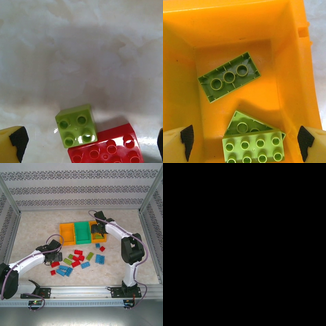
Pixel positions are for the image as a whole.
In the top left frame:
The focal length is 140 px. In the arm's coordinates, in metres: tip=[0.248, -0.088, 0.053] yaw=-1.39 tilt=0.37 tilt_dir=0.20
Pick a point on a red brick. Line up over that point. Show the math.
Red brick: at (105, 149)
Where the gripper would land: (92, 120)
Gap right in the picture ≈ 0.013 m
Gap up in the picture ≈ -0.028 m
Picture right, in the arm's axes = (cos(yaw), sin(yaw)) = (cos(-1.39), sin(-1.39)) = (0.180, -0.984)
Picture up, in the arm's axes = (-sin(yaw), cos(yaw)) = (0.984, 0.180)
Move = gap right × picture right + gap up × picture up = 0.013 × (0.180, -0.984) + (-0.028) × (0.984, 0.180) = (-0.025, -0.018) m
Target = tip + move = (0.248, -0.088) + (-0.025, -0.018) = (0.223, -0.106) m
Distance to move = √((-0.025)² + (-0.018)²) = 0.031 m
Already lined up (within 0.02 m)? 0.031 ≥ 0.02, so no
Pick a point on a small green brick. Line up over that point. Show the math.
Small green brick: at (76, 125)
Where the gripper would land: (92, 120)
Gap right in the picture ≈ -0.013 m
Gap up in the picture ≈ -0.005 m
Picture right, in the arm's axes = (cos(yaw), sin(yaw)) = (cos(-1.39), sin(-1.39)) = (0.180, -0.984)
Picture up, in the arm's axes = (-sin(yaw), cos(yaw)) = (0.984, 0.180)
Move = gap right × picture right + gap up × picture up = -0.013 × (0.180, -0.984) + (-0.005) × (0.984, 0.180) = (-0.007, 0.012) m
Target = tip + move = (0.248, -0.088) + (-0.007, 0.012) = (0.241, -0.076) m
Distance to move = √((-0.007)² + 0.012²) = 0.014 m
Already lined up (within 0.02 m)? 0.014 < 0.02, so yes
